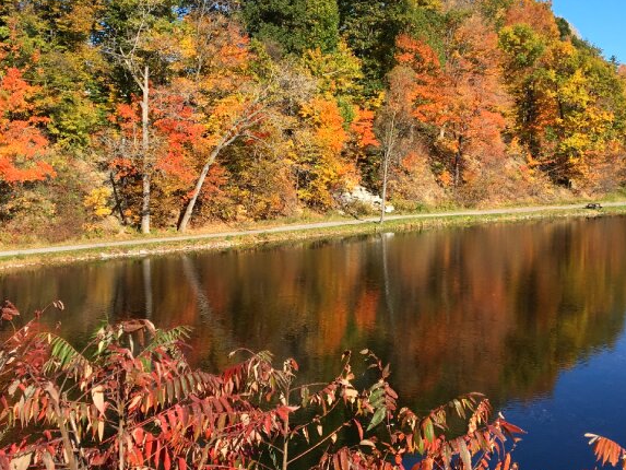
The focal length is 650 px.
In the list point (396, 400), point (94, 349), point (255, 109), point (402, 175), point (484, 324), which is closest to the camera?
point (396, 400)

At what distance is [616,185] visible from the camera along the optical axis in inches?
2223

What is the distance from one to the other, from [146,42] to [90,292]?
636 inches

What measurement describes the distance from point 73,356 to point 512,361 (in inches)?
456

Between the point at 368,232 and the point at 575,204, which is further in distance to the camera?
the point at 575,204

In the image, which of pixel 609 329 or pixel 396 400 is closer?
pixel 396 400

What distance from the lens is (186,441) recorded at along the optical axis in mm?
4171

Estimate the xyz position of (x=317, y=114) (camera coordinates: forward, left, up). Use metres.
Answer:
(38.41, -0.25, 7.24)

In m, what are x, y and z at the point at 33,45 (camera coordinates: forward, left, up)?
(32.41, 14.41, 9.77)

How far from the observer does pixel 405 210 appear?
4236 cm

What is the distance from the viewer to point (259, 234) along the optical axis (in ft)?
105

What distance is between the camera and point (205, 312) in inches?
699

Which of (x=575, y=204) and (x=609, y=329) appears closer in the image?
(x=609, y=329)

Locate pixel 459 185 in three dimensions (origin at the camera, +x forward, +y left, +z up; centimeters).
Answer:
(4626, -1037, 357)

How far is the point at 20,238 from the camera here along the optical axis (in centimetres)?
2758

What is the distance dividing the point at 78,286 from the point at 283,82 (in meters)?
17.1

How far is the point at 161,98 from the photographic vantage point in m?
32.1

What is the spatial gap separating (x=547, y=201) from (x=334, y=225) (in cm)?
2106

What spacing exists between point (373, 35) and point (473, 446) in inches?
1854

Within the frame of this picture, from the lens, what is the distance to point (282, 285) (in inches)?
847

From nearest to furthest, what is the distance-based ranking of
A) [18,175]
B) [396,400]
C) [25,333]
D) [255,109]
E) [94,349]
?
[25,333] → [396,400] → [94,349] → [18,175] → [255,109]

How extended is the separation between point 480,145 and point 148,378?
45101 mm

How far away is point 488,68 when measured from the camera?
4706cm
